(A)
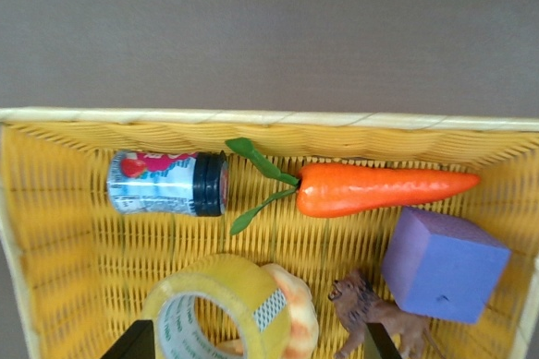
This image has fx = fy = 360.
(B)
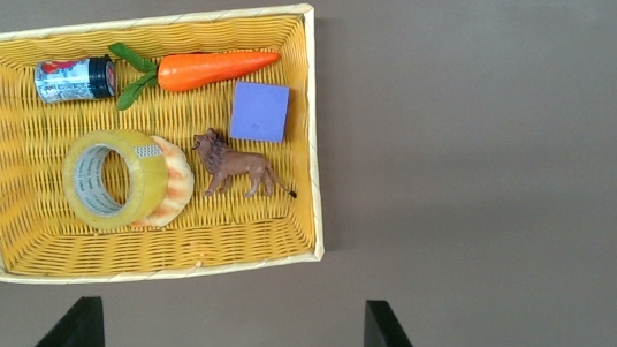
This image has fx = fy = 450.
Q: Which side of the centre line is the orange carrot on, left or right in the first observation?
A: Right.
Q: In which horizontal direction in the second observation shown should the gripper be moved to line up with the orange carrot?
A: Left.
